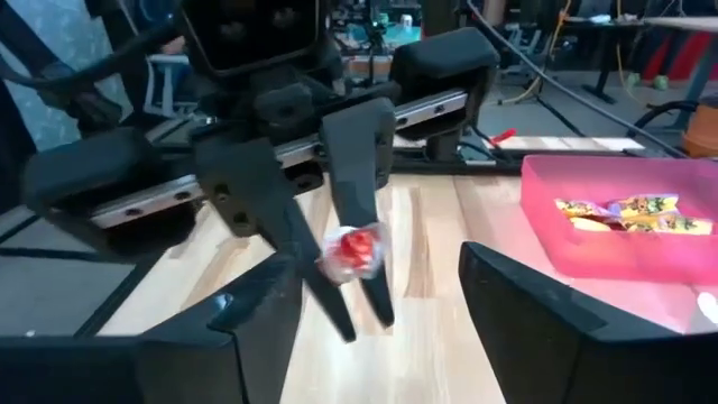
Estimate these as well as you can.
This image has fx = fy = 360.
<question>Which object, the surface at (x=567, y=149) or the surface at (x=232, y=152), has more distance to the camera?</question>
<answer>the surface at (x=567, y=149)</answer>
<question>Is the surface at (x=62, y=51) at less than 140 inches from the camera? Reply YES or NO.</question>
<answer>YES</answer>
<question>Please tell me the depth of the surface at (x=395, y=345) as seen from the camera.</question>
<answer>12.7 inches, roughly.</answer>
